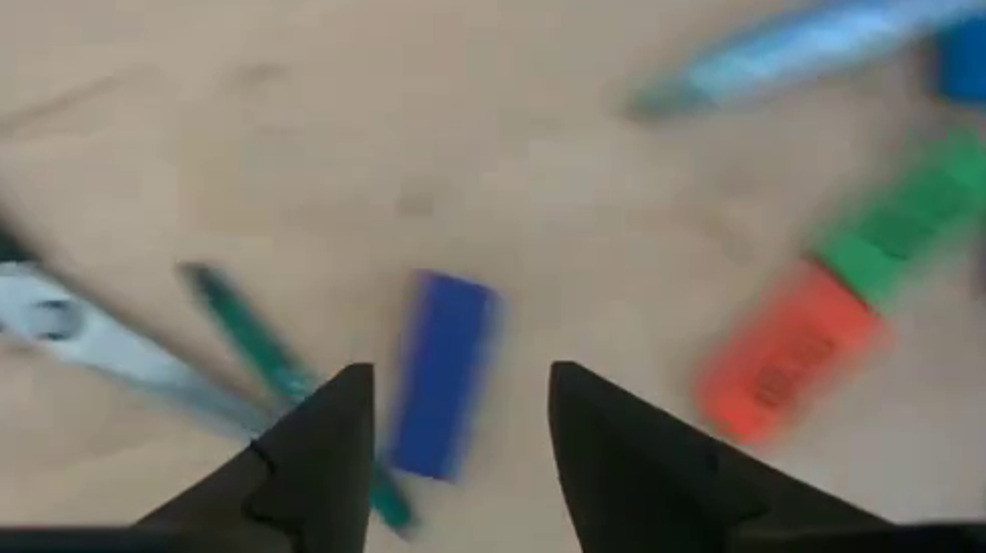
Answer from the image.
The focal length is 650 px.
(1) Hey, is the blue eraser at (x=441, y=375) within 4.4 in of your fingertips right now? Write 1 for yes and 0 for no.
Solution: 1
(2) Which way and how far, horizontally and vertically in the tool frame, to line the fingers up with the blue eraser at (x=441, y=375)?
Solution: left: 0.1 in; down: 0.9 in
